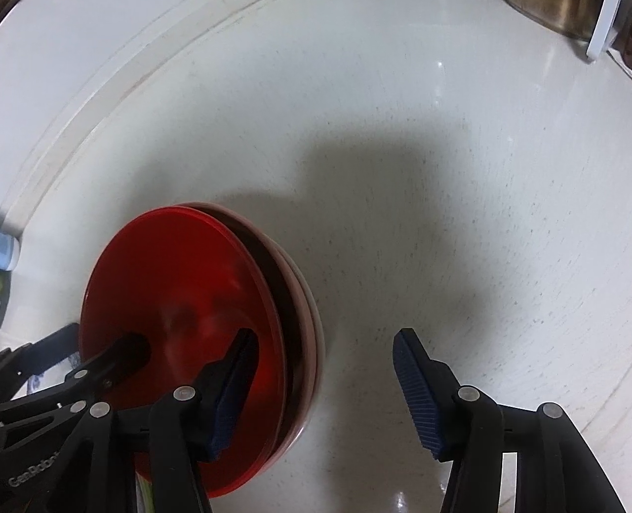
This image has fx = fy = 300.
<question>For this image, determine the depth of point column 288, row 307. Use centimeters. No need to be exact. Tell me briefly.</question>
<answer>The estimated depth of point column 288, row 307 from the camera is 10 centimeters.</answer>
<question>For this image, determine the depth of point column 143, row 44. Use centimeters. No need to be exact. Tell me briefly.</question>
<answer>Point column 143, row 44 lies at roughly 28 centimeters from the camera.</answer>
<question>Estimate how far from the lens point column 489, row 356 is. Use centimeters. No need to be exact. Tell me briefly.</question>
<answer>In this image, the depth of point column 489, row 356 is roughly 14 centimeters.</answer>
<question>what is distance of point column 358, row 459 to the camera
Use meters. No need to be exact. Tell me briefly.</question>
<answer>The z-distance from the camera to point column 358, row 459 is 0.14 meters.</answer>
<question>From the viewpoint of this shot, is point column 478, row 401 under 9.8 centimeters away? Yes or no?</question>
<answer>Yes</answer>
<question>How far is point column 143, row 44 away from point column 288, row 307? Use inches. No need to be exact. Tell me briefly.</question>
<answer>The distance from point column 143, row 44 to point column 288, row 307 is 16 inches.</answer>
